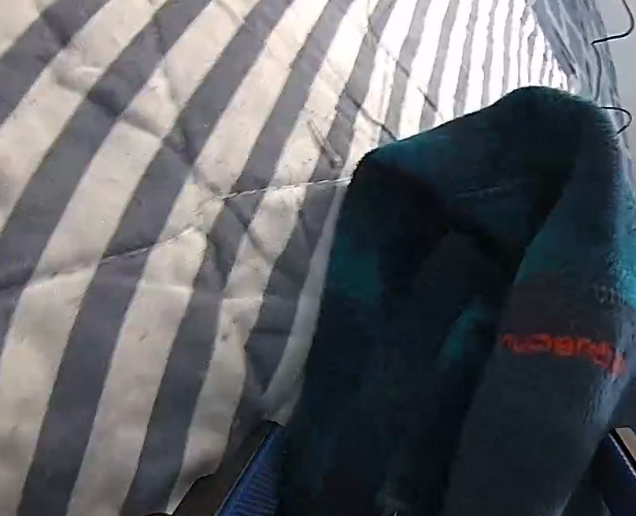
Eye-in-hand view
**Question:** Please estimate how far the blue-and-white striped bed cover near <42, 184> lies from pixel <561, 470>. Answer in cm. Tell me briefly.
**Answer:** Roughly 12.2 cm.

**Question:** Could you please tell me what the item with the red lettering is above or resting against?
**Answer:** A striped, quilted fabric

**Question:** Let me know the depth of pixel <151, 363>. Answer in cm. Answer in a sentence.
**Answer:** That's 10.1 cm.

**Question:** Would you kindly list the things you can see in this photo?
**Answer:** I can see a dark teal and grey cloth item with red lettering, a grey-and-white striped quilted fabric, a thin dark wire or cord, and parts of a blue and black gripper.

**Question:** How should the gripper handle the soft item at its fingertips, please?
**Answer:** Grip it gently but securely, avoiding snags

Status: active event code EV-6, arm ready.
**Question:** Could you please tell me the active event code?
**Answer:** EV-6

